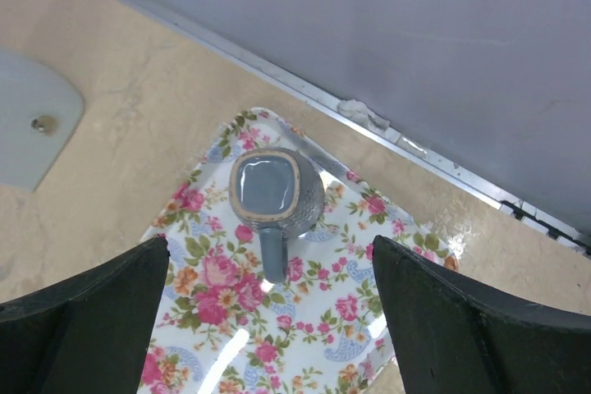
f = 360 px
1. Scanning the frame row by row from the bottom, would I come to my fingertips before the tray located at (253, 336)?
No
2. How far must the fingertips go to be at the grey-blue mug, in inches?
Approximately 2.7 in
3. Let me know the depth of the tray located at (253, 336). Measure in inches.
Approximately 11.6 in
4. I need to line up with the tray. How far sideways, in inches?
Left 0.5 in
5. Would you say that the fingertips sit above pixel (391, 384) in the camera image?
Yes
